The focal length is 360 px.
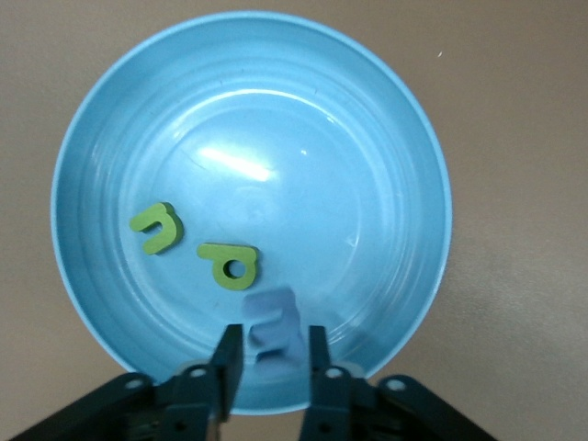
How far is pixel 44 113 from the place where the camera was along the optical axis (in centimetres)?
20.0

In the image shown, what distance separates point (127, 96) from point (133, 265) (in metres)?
0.089

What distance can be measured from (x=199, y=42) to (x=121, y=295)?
0.139m

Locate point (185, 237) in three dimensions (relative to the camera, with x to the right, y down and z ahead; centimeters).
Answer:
(-6.2, 0.7, 19.8)

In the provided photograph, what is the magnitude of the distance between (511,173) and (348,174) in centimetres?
9.0

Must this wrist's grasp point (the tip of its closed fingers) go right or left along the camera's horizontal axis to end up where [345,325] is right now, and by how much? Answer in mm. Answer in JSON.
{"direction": "right", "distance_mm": 36}

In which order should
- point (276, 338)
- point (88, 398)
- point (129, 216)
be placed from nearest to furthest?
1. point (88, 398)
2. point (276, 338)
3. point (129, 216)

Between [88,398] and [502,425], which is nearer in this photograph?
[88,398]

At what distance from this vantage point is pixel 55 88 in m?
0.199

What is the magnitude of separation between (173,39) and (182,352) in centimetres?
16.1

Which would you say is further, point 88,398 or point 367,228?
point 367,228

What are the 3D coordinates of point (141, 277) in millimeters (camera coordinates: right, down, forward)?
(-86, 30, 196)

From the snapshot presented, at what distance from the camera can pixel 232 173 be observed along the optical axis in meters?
0.194

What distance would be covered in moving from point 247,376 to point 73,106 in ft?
0.583

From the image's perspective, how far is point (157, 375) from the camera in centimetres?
18.5

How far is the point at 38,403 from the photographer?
21.1 centimetres

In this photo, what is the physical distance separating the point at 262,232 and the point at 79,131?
0.106m

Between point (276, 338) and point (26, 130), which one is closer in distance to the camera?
point (276, 338)

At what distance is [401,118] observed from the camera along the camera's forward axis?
174 mm

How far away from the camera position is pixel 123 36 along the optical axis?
0.196 m

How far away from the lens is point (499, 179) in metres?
0.193

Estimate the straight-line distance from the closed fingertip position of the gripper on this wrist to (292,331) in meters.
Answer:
0.018

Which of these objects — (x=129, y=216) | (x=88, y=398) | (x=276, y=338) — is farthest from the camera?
(x=129, y=216)

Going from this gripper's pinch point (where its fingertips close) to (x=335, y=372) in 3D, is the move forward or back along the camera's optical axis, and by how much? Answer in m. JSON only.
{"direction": "back", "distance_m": 0.046}

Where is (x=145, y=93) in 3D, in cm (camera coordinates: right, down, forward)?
(-7.8, -6.8, 18.3)

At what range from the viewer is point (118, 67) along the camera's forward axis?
0.174 m

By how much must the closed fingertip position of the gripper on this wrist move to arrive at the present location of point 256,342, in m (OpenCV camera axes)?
(-0.009, -0.004, 0.010)
